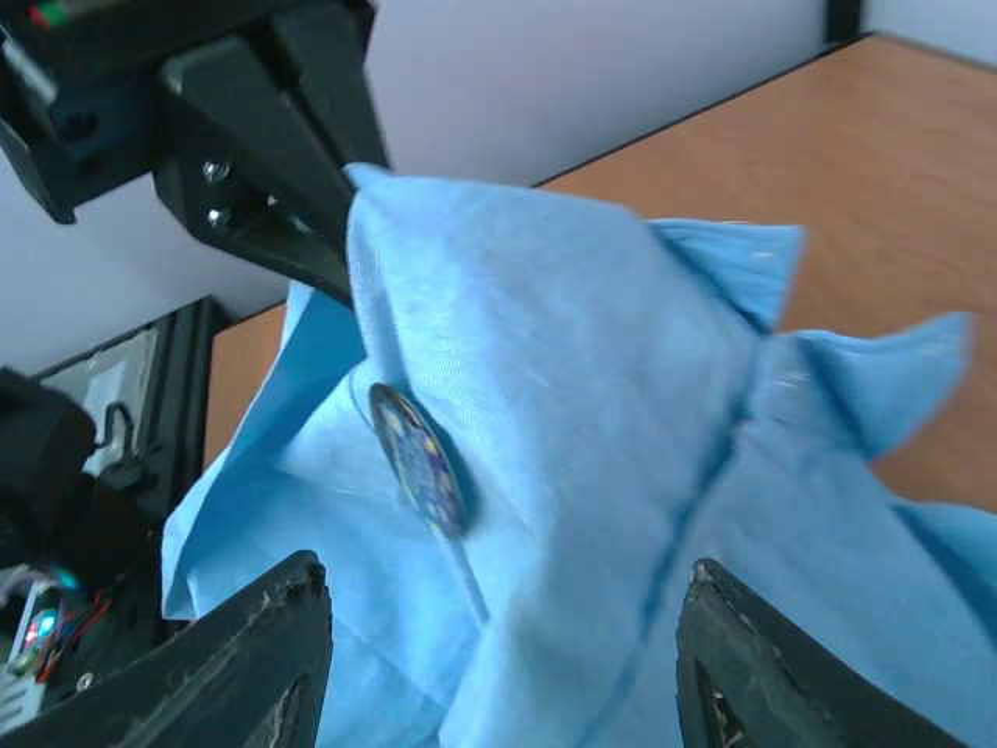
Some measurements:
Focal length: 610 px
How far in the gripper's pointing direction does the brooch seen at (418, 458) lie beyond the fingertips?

2.2 inches

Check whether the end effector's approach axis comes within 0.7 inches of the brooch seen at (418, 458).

nope

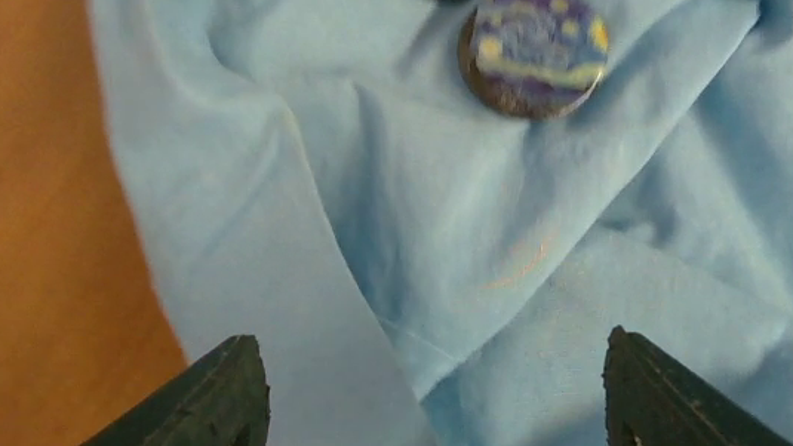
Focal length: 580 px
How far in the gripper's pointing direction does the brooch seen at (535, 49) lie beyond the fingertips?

3.8 inches

